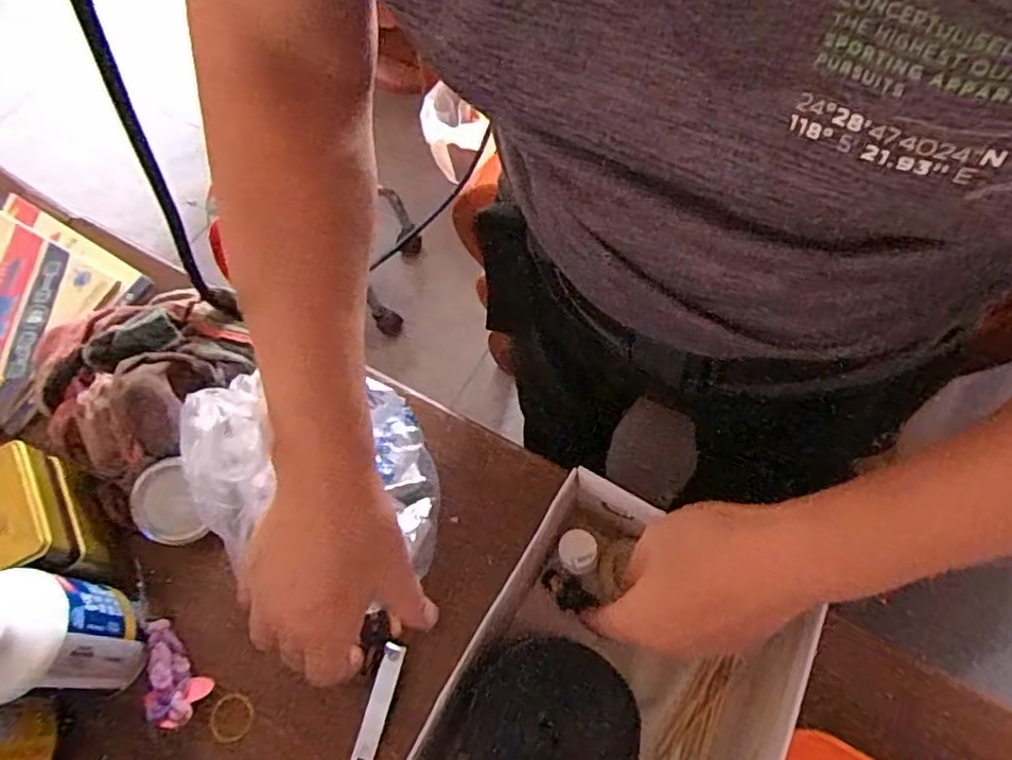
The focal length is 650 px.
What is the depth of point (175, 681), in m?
0.424
